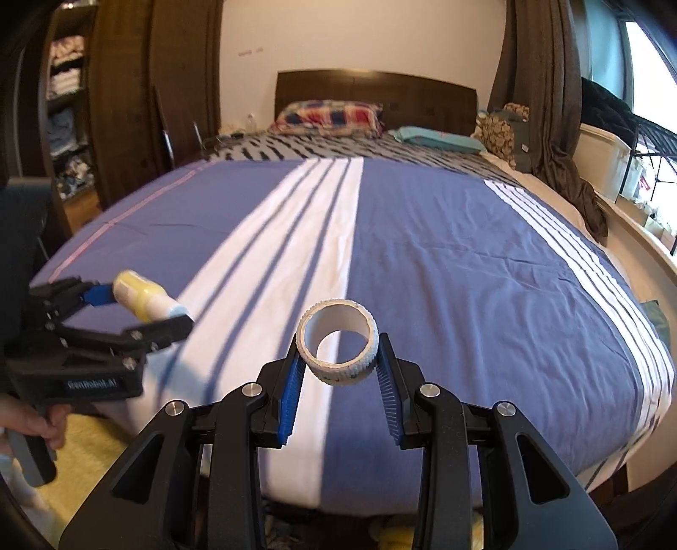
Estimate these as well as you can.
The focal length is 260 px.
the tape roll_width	0.03 m
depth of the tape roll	0.11 m
